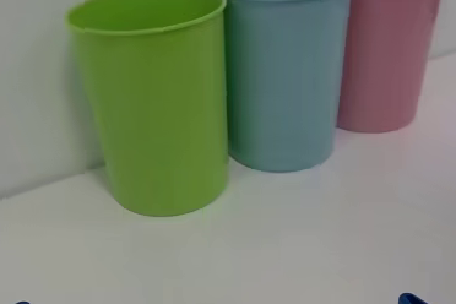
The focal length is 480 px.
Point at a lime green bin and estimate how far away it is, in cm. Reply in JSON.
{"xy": [155, 80], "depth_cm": 46.5}
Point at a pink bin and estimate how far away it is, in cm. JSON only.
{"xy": [394, 6], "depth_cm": 58.1}
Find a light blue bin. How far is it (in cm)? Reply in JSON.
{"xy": [283, 42], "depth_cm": 51.8}
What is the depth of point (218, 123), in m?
0.545
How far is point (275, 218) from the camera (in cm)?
54.9
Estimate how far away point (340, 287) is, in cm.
46.0
